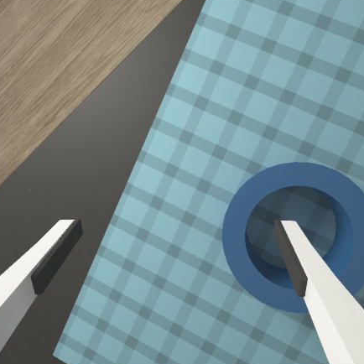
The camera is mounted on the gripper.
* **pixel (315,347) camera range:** 0.263 meters.
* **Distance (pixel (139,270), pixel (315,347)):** 0.172 meters.
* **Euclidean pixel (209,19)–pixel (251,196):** 0.165 meters.
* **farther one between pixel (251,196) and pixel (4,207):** Pixel (4,207).
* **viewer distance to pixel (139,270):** 0.297 meters.
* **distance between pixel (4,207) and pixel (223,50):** 0.269 meters.
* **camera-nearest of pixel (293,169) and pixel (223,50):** Pixel (293,169).
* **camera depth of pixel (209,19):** 0.273 meters.
